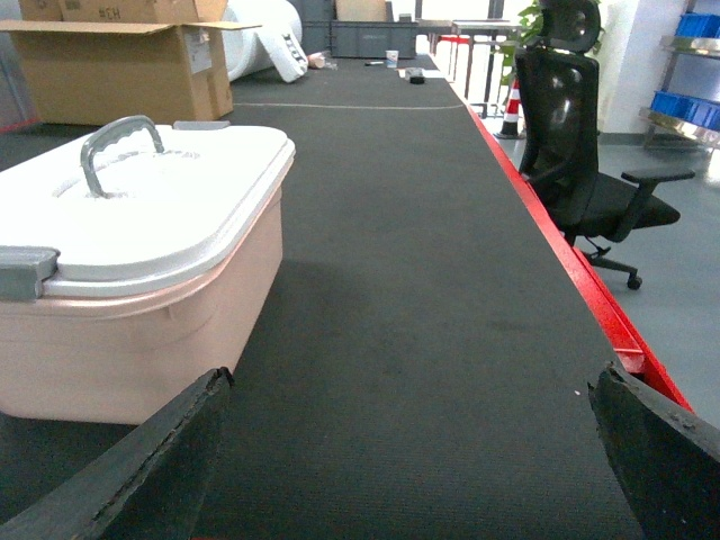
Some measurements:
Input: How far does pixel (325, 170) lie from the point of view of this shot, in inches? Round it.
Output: Estimated at 37 in.
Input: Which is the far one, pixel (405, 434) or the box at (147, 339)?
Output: It would be pixel (405, 434).
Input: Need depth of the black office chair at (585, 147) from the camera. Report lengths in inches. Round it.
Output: 61 in or so.
